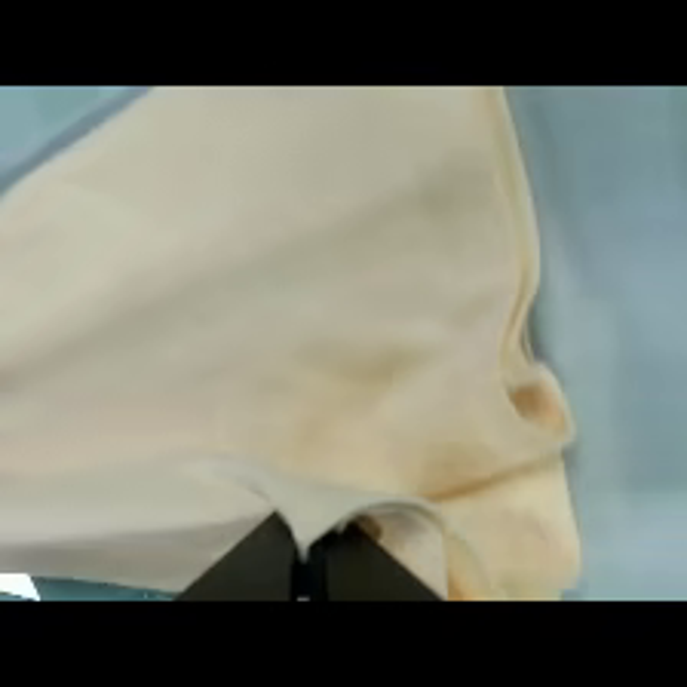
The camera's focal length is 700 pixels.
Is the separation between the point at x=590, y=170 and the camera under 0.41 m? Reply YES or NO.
YES.
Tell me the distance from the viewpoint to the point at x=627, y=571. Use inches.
8.6 in.
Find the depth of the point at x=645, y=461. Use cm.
20.5 cm.
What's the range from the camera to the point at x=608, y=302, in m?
0.198 m.
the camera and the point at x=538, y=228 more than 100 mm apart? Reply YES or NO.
YES.
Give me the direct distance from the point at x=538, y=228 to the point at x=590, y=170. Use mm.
21 mm.
